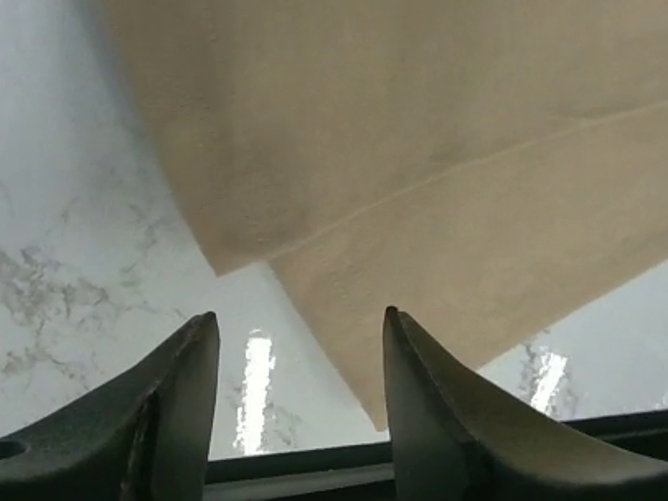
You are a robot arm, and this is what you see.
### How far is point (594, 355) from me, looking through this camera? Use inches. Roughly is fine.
10 in

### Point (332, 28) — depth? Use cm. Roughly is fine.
16 cm

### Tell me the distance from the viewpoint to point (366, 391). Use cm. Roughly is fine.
23 cm

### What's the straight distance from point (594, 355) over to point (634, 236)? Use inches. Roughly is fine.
2 in

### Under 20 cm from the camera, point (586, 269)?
no

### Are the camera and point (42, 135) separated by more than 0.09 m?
yes

